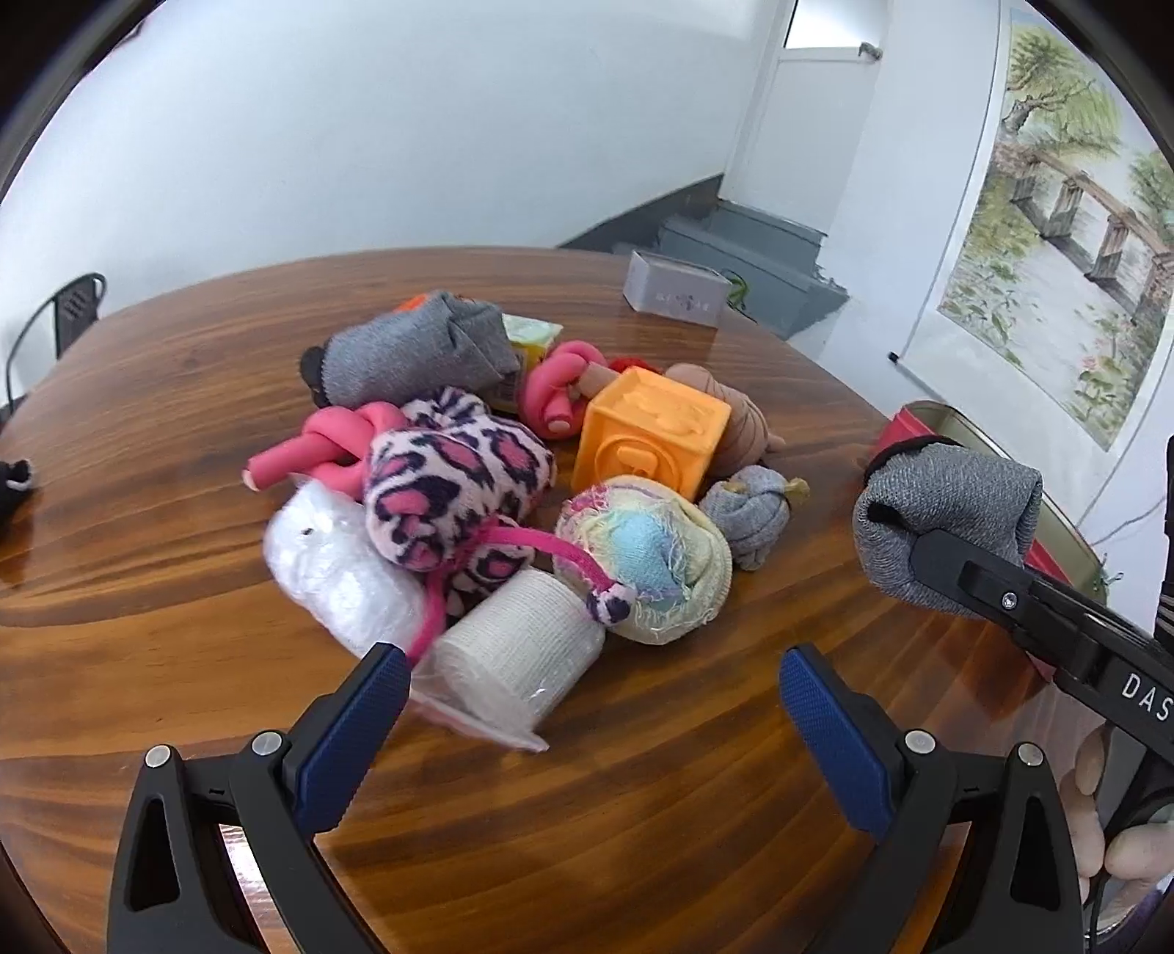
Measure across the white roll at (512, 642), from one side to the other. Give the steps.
Physical span ≈ 3.5 cm
Edge pixels: (476, 607), (565, 694)
Span in the image = √((565 - 476)² + (694 - 607)²) = 124 px
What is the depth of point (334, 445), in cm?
17.5
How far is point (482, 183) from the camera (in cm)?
137.8
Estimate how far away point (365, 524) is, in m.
0.117
